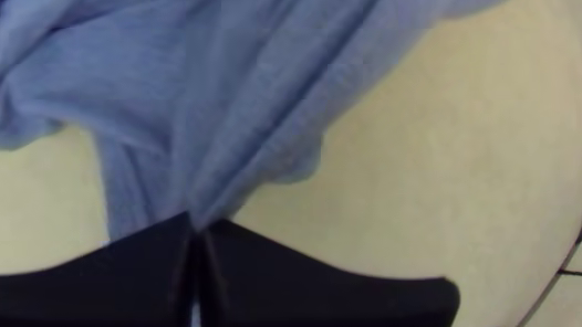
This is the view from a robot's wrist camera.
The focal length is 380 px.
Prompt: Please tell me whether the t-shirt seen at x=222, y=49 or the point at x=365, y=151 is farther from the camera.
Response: Looks like the point at x=365, y=151.

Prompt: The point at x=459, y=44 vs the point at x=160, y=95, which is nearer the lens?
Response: Pretty sure it's the point at x=160, y=95.

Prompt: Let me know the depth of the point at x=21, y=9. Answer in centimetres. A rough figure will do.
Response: The depth is 16 centimetres.

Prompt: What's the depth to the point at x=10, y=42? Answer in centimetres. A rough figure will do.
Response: Roughly 16 centimetres from the viewpoint.

